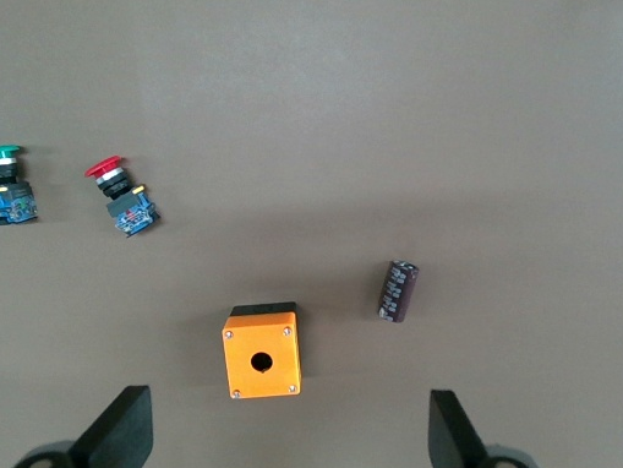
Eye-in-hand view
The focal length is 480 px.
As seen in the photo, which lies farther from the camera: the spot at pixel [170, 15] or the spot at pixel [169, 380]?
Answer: The spot at pixel [169, 380]
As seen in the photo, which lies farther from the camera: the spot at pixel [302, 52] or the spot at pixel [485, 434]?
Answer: The spot at pixel [485, 434]
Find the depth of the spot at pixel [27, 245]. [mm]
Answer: 519 mm
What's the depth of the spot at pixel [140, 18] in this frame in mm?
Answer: 466 mm
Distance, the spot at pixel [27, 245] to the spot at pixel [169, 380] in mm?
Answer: 216 mm
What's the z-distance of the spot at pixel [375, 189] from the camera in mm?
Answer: 503 mm
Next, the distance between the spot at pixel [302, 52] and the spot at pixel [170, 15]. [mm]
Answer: 134 mm
